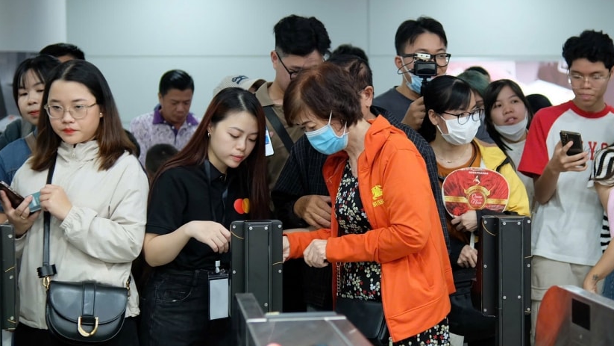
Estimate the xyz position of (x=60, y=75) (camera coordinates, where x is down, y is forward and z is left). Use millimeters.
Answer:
(-323, 3021, 822)

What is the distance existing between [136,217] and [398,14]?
20.6 ft

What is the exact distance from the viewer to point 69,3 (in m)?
8.59

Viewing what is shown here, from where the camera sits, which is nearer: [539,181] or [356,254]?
[356,254]

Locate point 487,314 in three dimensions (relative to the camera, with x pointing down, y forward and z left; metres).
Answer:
(0.48, 3.11, -0.62)

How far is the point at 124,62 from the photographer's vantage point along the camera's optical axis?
8.68 meters

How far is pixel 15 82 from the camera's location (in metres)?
3.84

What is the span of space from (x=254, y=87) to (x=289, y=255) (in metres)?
1.20

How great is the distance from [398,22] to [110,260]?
20.9 ft

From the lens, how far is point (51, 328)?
2.84 m

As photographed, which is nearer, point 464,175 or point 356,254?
point 356,254

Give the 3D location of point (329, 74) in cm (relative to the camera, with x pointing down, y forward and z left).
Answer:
(-32, 290, -7)

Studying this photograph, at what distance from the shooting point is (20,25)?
23.2 ft

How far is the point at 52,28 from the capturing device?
7537 mm

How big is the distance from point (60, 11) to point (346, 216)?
5473 mm

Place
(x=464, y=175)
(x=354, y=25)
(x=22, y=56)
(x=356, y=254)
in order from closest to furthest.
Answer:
1. (x=356, y=254)
2. (x=464, y=175)
3. (x=22, y=56)
4. (x=354, y=25)

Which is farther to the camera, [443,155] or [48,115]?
[443,155]

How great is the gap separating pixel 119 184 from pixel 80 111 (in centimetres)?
27

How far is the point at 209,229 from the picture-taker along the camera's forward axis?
287 cm

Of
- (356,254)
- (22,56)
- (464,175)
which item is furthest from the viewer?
(22,56)

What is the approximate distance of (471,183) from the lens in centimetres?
353

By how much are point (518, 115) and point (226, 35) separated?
4.62 metres

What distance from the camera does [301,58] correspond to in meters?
3.77
